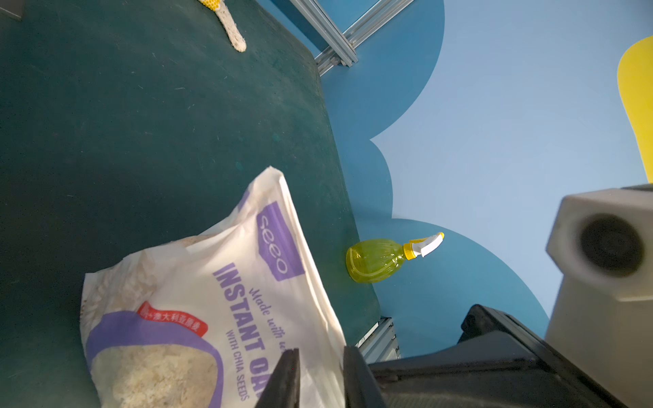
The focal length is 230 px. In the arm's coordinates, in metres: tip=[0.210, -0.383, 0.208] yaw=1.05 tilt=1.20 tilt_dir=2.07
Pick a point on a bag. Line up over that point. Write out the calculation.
Bag: at (194, 316)
Spot straight below the gripper: (226, 346)
Error right in the picture ≈ -0.017 m
Error up in the picture ≈ 0.015 m
Picture right, in the arm's axes = (cos(yaw), sin(yaw)) = (cos(1.05), sin(1.05)) = (0.498, 0.867)
Picture up, in the arm's axes = (-sin(yaw), cos(yaw)) = (-0.867, 0.498)
Move = error right * picture right + error up * picture up = -0.017 * (0.498, 0.867) + 0.015 * (-0.867, 0.498) = (-0.021, -0.007) m
Goal = tip + move = (0.210, -0.383) + (-0.021, -0.007) = (0.189, -0.390) m
Length of the move = sqrt((-0.021)^2 + (-0.007)^2) = 0.022 m
Lined up before moving (within 0.02 m)? 0.022 >= 0.02, so no
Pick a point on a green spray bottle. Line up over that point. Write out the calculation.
Green spray bottle: at (377, 257)
Spot straight below the gripper: (226, 346)
Error right in the picture ≈ 0.368 m
Error up in the picture ≈ 0.149 m
Picture right, in the arm's axes = (cos(yaw), sin(yaw)) = (cos(1.05), sin(1.05)) = (0.498, 0.867)
Picture up, in the arm's axes = (-sin(yaw), cos(yaw)) = (-0.867, 0.498)
Move = error right * picture right + error up * picture up = 0.368 * (0.498, 0.867) + 0.149 * (-0.867, 0.498) = (0.054, 0.393) m
Goal = tip + move = (0.210, -0.383) + (0.054, 0.393) = (0.264, 0.010) m
Length of the move = sqrt(0.054^2 + 0.393^2) = 0.397 m
Lined up before moving (within 0.02 m)? 0.397 >= 0.02, so no
